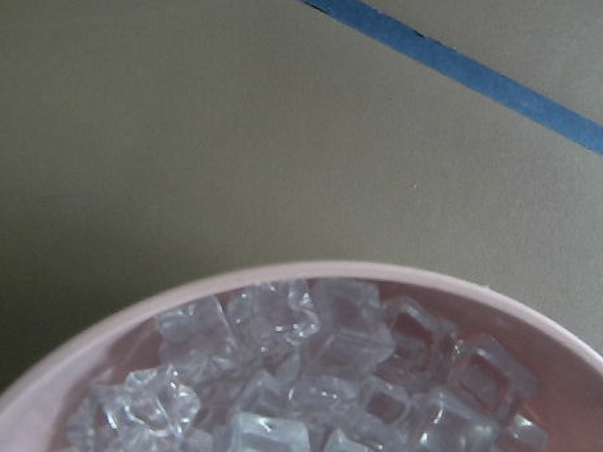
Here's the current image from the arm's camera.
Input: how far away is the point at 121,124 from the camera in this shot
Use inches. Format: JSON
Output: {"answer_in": 8.8}
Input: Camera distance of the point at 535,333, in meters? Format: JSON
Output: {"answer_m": 0.146}
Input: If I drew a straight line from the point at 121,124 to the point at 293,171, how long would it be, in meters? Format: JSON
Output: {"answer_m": 0.065}
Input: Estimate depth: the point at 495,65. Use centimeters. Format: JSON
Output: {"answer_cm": 22.9}
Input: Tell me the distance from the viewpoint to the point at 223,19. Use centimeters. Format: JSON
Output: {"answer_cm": 22.1}
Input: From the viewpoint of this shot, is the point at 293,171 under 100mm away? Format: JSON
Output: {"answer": false}
